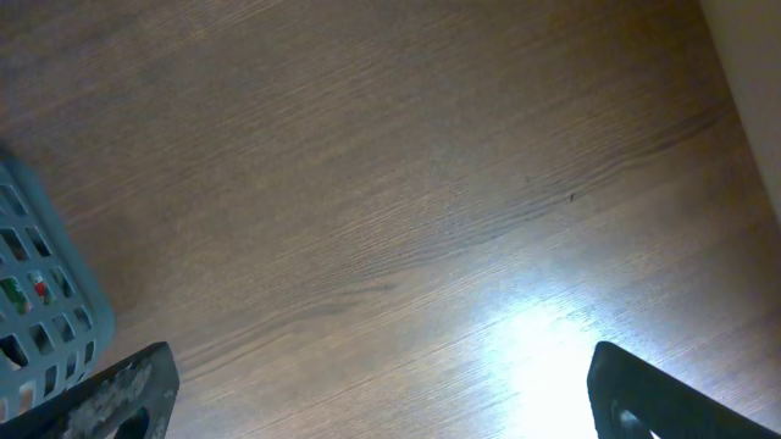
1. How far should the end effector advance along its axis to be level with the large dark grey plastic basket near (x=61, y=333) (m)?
0.152 m
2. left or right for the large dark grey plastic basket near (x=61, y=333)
left
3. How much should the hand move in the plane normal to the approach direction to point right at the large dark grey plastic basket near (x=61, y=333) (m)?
0.238 m to the left / 0.124 m down
